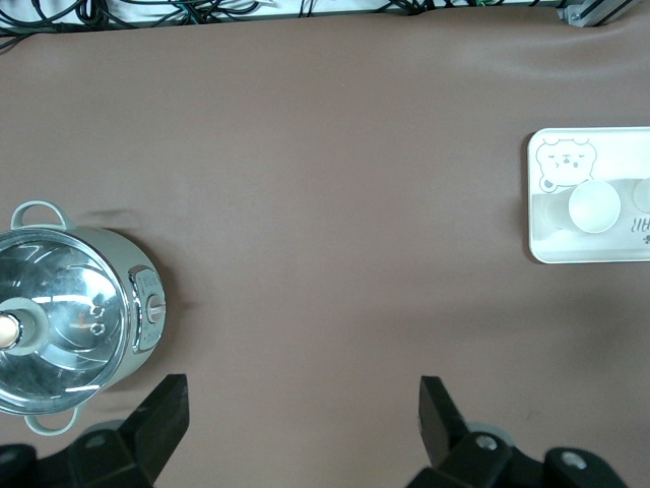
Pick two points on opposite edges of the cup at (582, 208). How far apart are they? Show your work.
True size ≈ 7.3 cm
Endpoints: (580, 230), (585, 182)
Size in the image = √((585 − 580)² + (230 − 182)²) = 48 px
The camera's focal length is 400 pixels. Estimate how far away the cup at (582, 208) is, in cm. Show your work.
Depth = focal length × true size ÷ size in the image = 400 × 7.3 ÷ 48 = 60.8 cm
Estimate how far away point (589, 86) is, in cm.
65.1
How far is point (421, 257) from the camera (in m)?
0.647
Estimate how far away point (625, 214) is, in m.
0.655
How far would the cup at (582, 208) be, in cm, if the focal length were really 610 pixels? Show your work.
Depth = focal length × true size ÷ size in the image = 610 × 7.3 ÷ 48 = 92.8 cm
